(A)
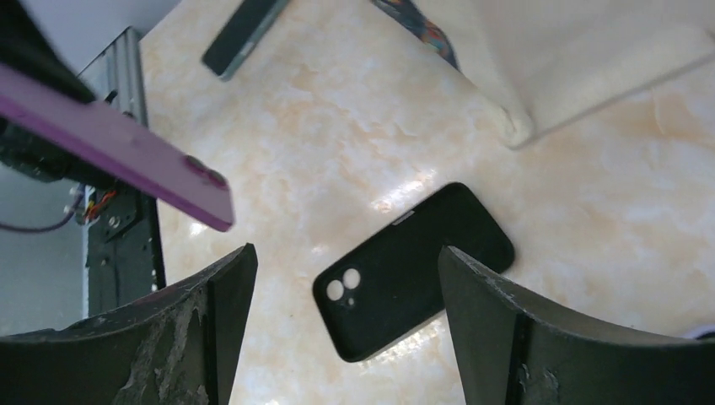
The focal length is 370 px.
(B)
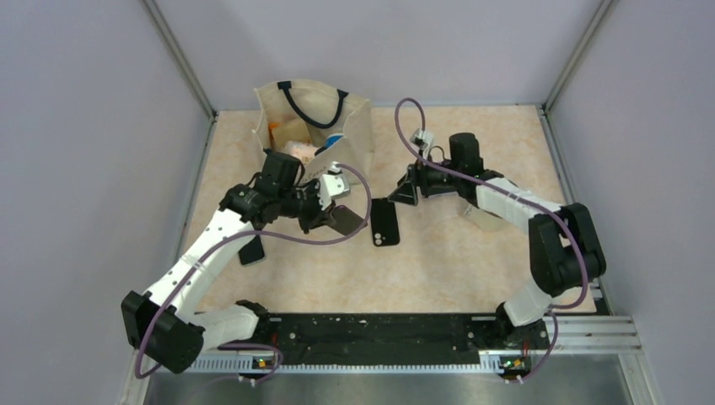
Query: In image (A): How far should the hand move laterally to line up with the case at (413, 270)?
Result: 0.047 m right.
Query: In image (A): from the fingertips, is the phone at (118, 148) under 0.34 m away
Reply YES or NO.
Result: YES.
